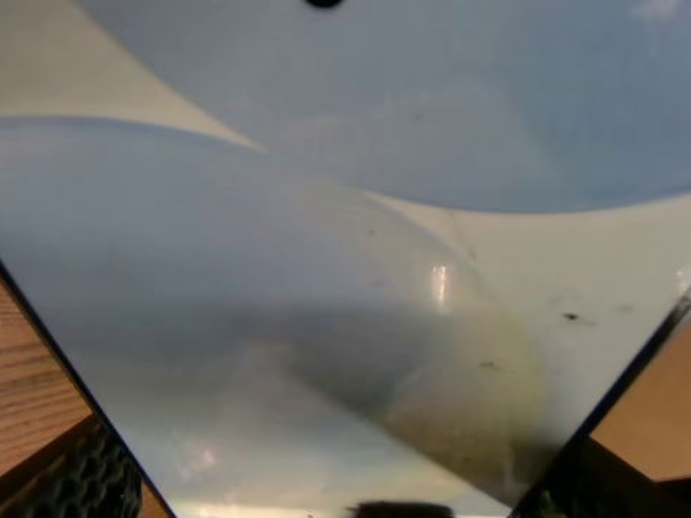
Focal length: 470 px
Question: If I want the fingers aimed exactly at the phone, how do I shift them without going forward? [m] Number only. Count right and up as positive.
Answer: [+0.003, +0.053]

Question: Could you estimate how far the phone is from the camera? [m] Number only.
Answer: 0.051

